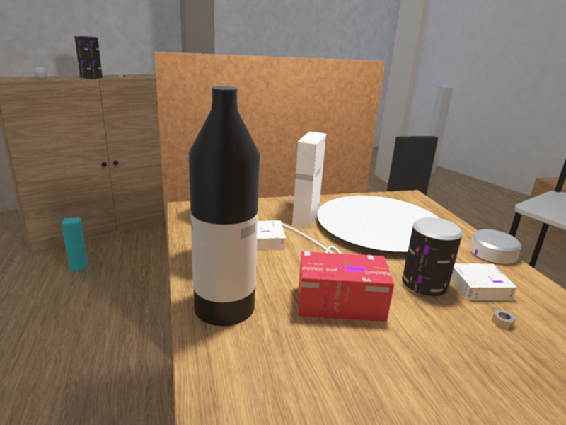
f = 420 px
(1) Camera distance of the can located at (495, 246)? Tell me briefly.
Solution: The distance from the camera to the can located at (495, 246) is 766 mm.
(2) What's the z-distance of the point at (245, 336) from the camera? Tell me briefly.
Solution: From the lens, the point at (245, 336) is about 562 mm away.
(3) I wonder if the bottle located at (223, 213) is further away from the camera than the box located at (308, 179). Reply YES or NO.
Solution: NO
(4) how far away is the point at (431, 224) from the camera in this shot
Tell me briefly.
Solution: The point at (431, 224) appears at a camera distance of 658 mm.
